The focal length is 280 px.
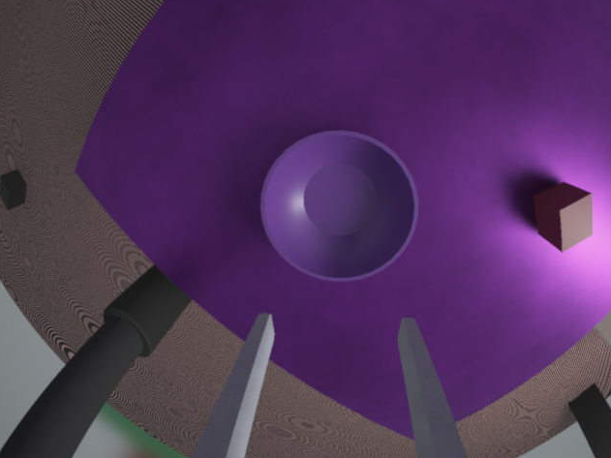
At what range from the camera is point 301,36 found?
6.92 inches

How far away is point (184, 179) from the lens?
0.768ft

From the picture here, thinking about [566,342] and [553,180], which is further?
[566,342]

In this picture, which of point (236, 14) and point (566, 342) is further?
point (566, 342)

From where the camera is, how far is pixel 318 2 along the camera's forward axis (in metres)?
0.16

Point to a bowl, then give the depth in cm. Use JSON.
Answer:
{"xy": [339, 205], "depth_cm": 21.7}

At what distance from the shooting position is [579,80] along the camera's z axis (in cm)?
13.7

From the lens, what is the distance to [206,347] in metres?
1.70

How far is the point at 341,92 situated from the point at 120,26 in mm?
1661

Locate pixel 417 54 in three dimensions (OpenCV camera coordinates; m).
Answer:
(0.081, -0.131, 0.167)

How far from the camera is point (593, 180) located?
6.54 inches

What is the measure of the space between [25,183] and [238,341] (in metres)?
2.27

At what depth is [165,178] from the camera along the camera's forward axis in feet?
0.78

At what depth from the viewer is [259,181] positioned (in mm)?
224

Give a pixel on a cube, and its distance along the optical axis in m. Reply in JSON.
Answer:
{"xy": [564, 215], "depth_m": 0.150}

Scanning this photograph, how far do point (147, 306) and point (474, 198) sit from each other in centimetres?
39.9

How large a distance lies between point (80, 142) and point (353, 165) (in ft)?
6.14

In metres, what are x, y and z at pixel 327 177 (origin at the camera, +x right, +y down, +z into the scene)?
(0.017, -0.039, 0.210)

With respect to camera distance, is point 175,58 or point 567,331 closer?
point 175,58
